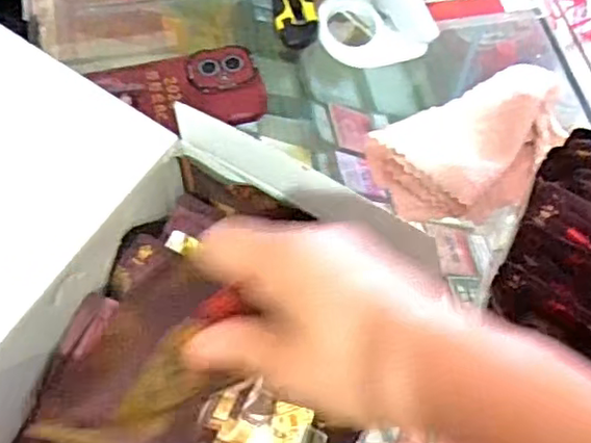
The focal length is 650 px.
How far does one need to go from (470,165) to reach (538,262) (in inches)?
6.19

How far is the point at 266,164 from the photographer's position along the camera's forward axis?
0.402 m

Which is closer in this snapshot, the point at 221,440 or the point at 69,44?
the point at 221,440

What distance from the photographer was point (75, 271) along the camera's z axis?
1.325 feet

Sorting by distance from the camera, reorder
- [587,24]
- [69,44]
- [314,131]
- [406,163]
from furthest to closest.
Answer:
[587,24], [314,131], [69,44], [406,163]

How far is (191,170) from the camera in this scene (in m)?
0.452

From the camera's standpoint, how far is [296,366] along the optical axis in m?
0.258

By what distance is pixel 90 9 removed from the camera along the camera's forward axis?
0.700m

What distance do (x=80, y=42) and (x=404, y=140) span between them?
1.190ft

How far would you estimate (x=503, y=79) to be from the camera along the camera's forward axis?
576 mm

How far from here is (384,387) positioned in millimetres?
230

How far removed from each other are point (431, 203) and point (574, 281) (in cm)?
17.4

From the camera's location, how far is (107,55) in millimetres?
723

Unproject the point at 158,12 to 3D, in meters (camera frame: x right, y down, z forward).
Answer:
(-0.158, -0.241, 0.771)

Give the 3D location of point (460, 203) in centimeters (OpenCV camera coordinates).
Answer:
(13.6, -1.5, 53.5)

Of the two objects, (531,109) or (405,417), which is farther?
(531,109)

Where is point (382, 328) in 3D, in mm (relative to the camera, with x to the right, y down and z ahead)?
(31, 38, 233)

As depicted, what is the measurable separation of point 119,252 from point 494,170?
306 mm

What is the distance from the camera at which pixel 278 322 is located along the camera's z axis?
0.265 metres

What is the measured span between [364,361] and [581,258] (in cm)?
21.8

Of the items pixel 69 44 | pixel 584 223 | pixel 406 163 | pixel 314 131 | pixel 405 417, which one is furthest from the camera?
pixel 314 131

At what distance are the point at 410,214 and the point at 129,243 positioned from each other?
23.5cm

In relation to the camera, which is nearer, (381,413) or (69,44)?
(381,413)
